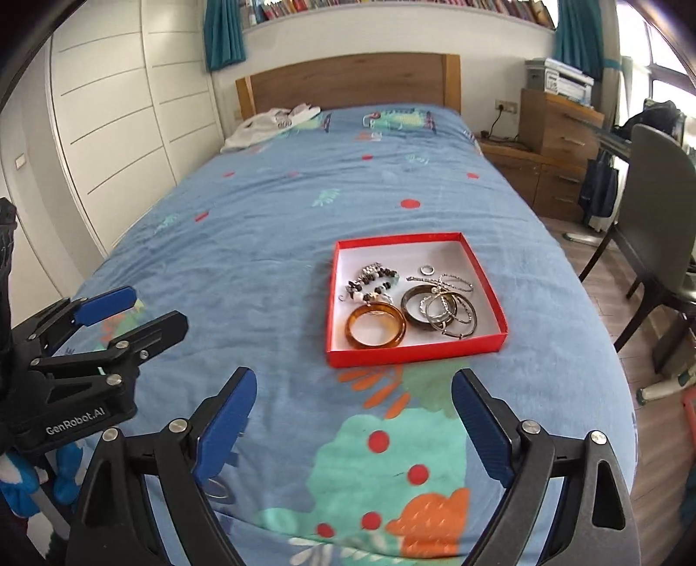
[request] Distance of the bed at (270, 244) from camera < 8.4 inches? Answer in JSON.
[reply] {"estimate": false}
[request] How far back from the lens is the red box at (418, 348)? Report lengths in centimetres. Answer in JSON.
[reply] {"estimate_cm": 27.6}
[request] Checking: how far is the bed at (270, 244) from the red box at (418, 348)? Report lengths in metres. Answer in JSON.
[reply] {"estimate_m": 0.350}
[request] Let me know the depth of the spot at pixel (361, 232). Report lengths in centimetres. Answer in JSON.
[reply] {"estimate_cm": 48.8}
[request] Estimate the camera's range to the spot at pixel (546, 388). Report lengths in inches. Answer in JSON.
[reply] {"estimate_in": 9.2}
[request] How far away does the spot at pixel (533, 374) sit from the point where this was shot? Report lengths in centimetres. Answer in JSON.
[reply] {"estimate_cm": 25.1}
